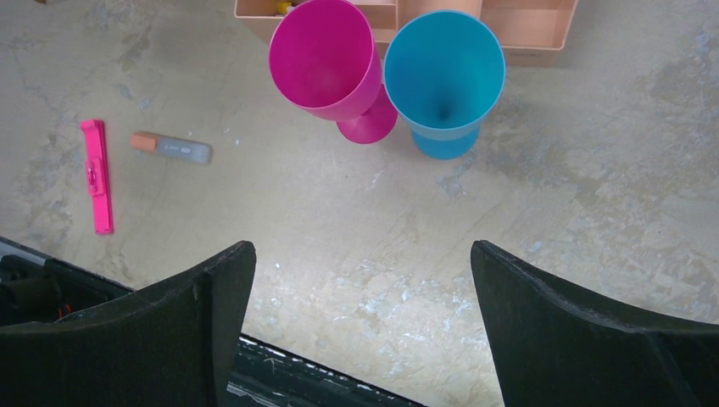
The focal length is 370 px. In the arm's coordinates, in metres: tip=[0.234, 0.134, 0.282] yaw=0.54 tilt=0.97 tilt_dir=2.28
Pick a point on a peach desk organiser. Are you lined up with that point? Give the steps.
Peach desk organiser: at (530, 23)
Spot straight below the gripper: (423, 235)
Gap right in the picture ≈ 0.118 m
Gap up in the picture ≈ 0.229 m
Picture right, in the arm's axes = (cos(yaw), sin(yaw)) = (cos(0.54), sin(0.54)) = (0.858, 0.514)
Picture up, in the arm's axes = (-sin(yaw), cos(yaw)) = (-0.514, 0.858)
Move = gap right * picture right + gap up * picture up = 0.118 * (0.858, 0.514) + 0.229 * (-0.514, 0.858) = (-0.016, 0.257) m
New position = tip + move = (0.234, 0.134) + (-0.016, 0.257) = (0.218, 0.391) m
Distance to move = sqrt((-0.016)^2 + 0.257^2) = 0.257 m
Lined up (within 0.02 m)? 0.257 >= 0.02, so no
